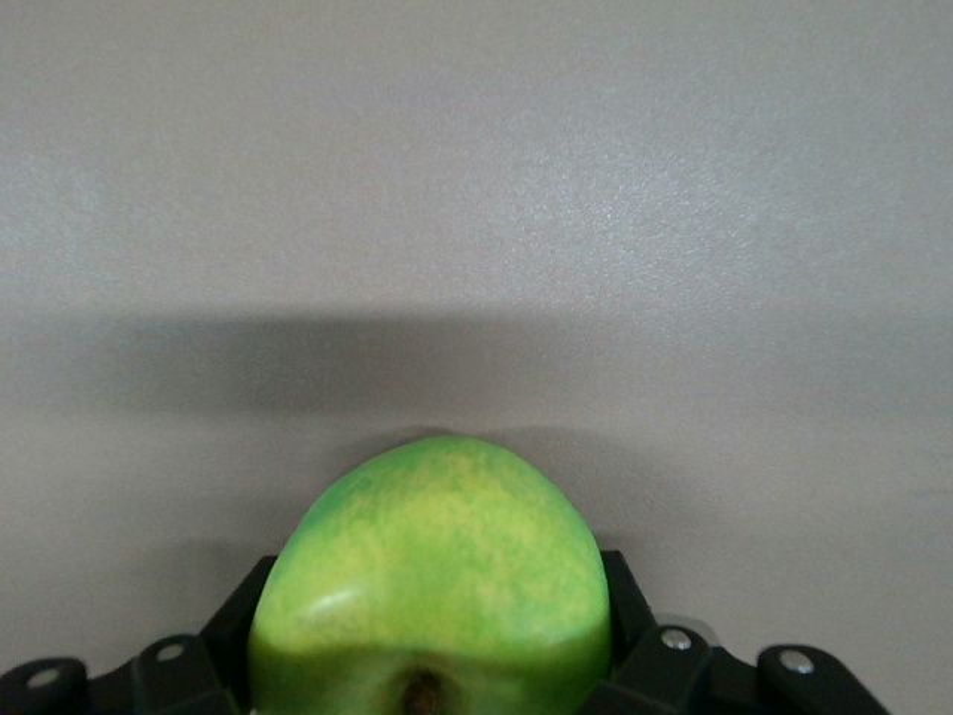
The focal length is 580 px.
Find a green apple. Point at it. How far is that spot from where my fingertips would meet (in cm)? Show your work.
Where the fingertips would meet: at (442, 569), depth ≈ 16.4 cm
Green apple: at (435, 587), depth ≈ 10.8 cm
Ahead = object depth − fingertip depth = 10.8 − 16.4 = -5.6 cm
Right of the fingertips ≈ 0.2 cm
Down from the fingertips ≈ -1.7 cm
Total distance = √(ahead² + right² + down²) = √((-5.6)² + 0.2² + (-1.7)²) = 5.9 cm
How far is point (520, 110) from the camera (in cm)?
15.1
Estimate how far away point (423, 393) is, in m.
0.161
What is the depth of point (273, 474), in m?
0.165
